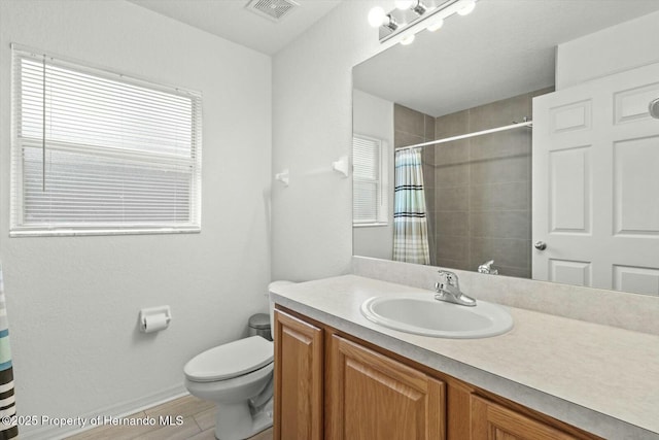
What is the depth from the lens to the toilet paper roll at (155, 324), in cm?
192.8
